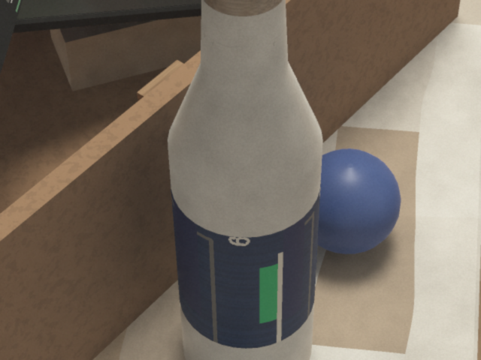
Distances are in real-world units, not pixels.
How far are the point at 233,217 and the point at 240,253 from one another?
2.2cm

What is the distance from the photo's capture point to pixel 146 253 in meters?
0.592

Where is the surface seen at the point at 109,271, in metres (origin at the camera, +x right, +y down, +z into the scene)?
(-0.058, 0.041, 0.573)

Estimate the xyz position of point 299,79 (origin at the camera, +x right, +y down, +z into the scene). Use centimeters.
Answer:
(2.9, -4.9, 63.2)

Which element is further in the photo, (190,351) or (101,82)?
(101,82)

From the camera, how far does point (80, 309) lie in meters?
0.568

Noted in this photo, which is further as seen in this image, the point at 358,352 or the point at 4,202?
the point at 4,202

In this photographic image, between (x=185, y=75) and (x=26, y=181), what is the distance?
153 mm

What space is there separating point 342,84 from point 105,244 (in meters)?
0.178

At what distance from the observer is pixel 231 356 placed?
56.2 centimetres

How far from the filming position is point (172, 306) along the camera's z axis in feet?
2.036

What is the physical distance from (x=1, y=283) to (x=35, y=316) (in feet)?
0.122

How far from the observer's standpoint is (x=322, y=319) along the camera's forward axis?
0.615 m

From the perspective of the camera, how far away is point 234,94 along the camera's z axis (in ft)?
1.518

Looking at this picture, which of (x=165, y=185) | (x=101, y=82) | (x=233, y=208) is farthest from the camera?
(x=101, y=82)

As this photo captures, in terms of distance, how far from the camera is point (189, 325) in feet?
1.863

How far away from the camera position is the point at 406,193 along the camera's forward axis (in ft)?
2.186

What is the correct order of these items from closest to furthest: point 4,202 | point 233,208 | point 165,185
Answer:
point 233,208 → point 165,185 → point 4,202

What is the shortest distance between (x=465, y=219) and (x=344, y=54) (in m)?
0.103

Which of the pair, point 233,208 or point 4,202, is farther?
point 4,202

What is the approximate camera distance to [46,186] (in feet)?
1.680

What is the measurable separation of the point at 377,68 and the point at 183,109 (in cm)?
23.6

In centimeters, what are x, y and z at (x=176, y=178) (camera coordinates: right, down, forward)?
(-2.4, 0.0, 49.8)
